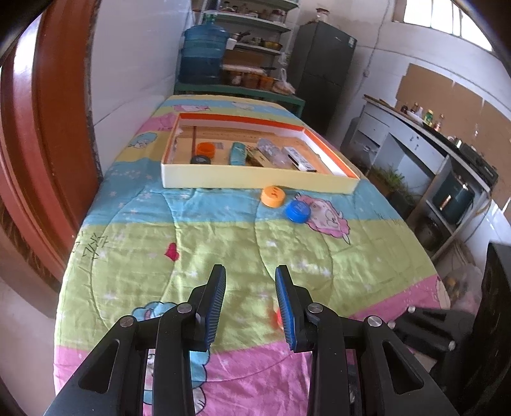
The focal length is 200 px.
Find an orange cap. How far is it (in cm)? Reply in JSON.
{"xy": [272, 196], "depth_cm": 23.8}
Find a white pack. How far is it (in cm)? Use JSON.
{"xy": [300, 158], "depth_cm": 33.1}
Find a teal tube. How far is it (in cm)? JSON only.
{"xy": [238, 153], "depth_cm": 29.1}
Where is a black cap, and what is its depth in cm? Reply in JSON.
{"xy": [201, 159], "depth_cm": 26.2}
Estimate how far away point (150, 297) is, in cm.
13.2
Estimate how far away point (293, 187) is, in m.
0.27
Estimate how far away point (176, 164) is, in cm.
20.6
